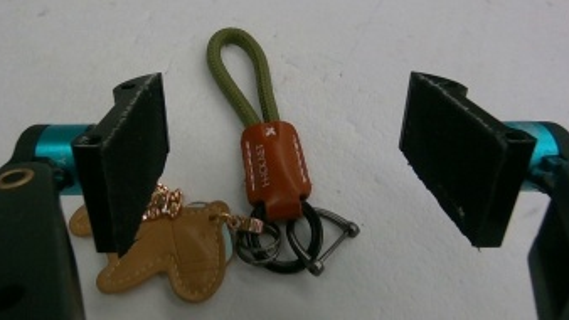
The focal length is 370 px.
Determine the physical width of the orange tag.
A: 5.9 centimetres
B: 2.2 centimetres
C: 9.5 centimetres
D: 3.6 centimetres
B: 2.2 centimetres
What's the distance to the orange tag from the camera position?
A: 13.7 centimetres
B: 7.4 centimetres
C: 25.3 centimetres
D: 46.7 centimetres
A: 13.7 centimetres
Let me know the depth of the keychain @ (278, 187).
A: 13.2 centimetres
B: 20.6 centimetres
A: 13.2 centimetres
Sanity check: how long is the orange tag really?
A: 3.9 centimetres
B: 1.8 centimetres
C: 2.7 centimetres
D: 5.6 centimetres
A: 3.9 centimetres
